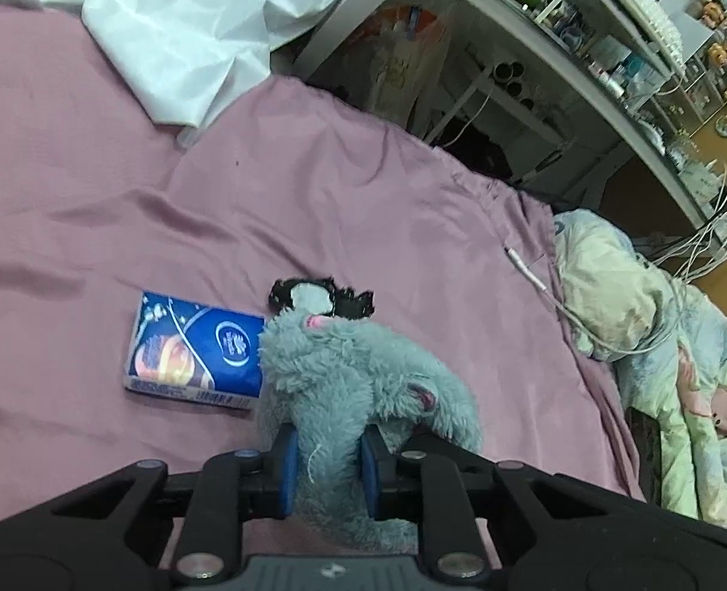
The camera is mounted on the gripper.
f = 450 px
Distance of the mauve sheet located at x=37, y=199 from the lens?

9.1 inches

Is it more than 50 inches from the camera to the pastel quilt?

no

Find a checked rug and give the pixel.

can't see any checked rug

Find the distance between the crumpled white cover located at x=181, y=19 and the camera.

17.6 inches

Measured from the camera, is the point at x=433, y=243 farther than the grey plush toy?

yes

